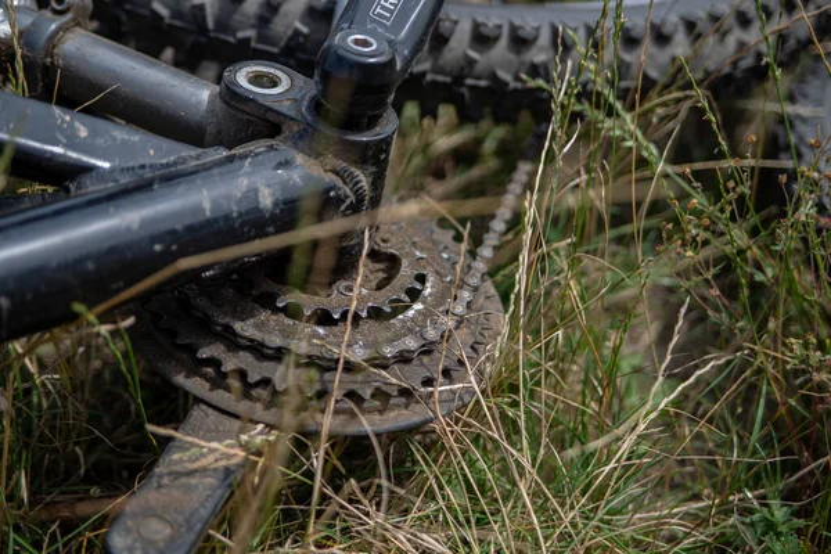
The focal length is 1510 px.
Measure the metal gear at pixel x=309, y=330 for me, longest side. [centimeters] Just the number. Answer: 17.5
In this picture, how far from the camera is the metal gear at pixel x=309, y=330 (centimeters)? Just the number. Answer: 74.0
